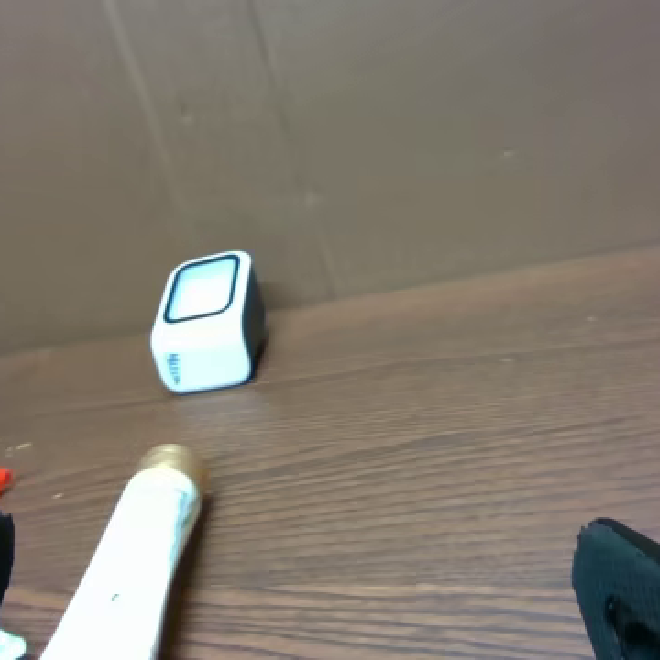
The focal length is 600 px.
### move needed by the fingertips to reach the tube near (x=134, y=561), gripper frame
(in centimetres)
8.7 to the left, then 17.7 down, then 16.6 forward

